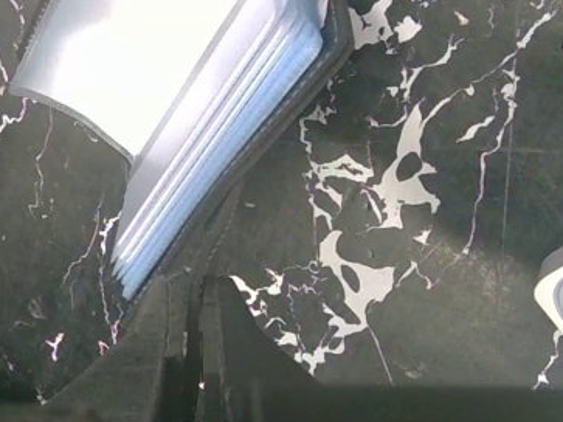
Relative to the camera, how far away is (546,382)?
0.700 feet

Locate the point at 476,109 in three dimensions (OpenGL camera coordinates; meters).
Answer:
(0.056, 0.030, -0.203)

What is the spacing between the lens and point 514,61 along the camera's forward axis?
196 mm

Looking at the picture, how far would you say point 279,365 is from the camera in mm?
92

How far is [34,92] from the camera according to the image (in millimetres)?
249

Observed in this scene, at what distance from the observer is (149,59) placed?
0.23 metres

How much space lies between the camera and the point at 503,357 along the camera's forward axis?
21.7cm

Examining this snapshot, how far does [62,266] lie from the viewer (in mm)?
285

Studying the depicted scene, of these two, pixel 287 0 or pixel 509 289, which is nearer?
pixel 287 0

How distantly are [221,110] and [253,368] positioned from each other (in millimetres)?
94

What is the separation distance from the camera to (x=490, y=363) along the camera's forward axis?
21.9 cm

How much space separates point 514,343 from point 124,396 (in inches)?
6.45

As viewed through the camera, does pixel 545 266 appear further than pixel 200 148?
Yes

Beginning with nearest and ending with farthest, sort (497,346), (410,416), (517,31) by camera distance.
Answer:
(410,416)
(517,31)
(497,346)

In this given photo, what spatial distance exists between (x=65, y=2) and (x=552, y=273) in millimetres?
180

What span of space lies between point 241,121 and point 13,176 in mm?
162

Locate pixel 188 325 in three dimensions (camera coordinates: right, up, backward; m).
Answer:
(-0.015, -0.018, -0.108)

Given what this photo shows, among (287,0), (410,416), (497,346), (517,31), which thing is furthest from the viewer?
(497,346)

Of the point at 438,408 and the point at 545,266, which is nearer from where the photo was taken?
the point at 438,408

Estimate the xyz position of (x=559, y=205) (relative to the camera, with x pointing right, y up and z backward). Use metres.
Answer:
(0.078, 0.002, -0.200)

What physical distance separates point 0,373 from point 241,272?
0.15m

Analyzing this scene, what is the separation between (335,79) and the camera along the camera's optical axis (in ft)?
0.71

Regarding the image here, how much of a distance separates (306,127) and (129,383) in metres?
0.15
